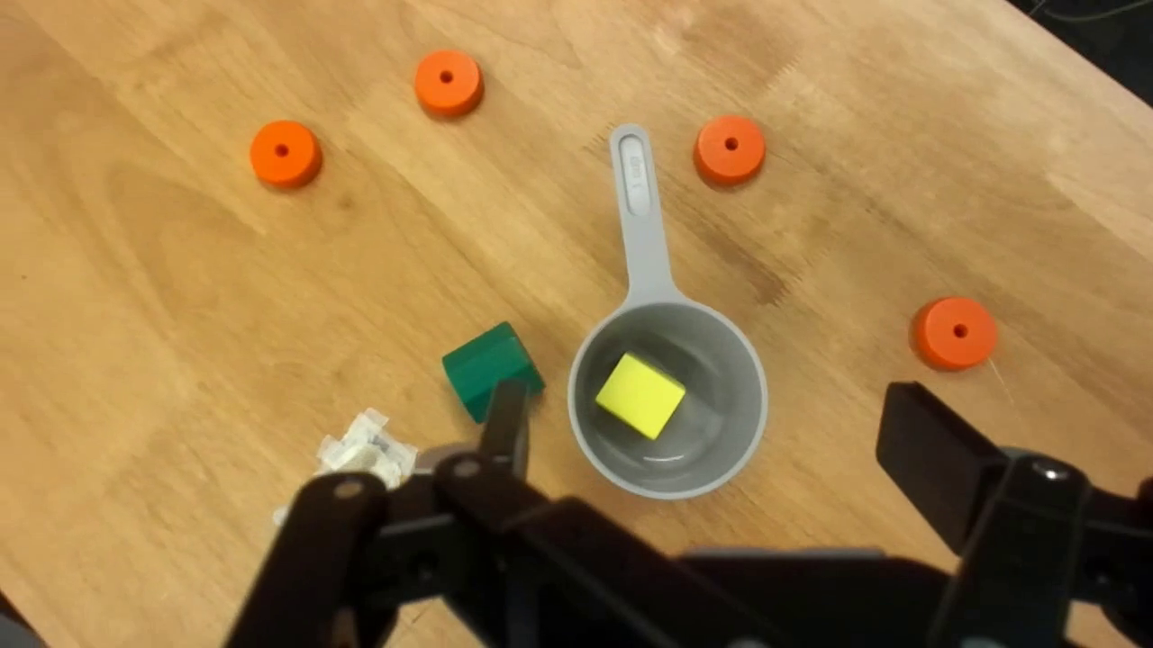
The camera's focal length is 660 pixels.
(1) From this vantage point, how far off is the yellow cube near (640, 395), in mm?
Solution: 308
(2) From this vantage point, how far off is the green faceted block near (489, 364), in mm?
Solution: 308
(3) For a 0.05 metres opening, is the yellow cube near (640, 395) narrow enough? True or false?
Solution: true
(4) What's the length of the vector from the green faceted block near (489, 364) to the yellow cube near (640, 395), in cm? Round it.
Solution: 7
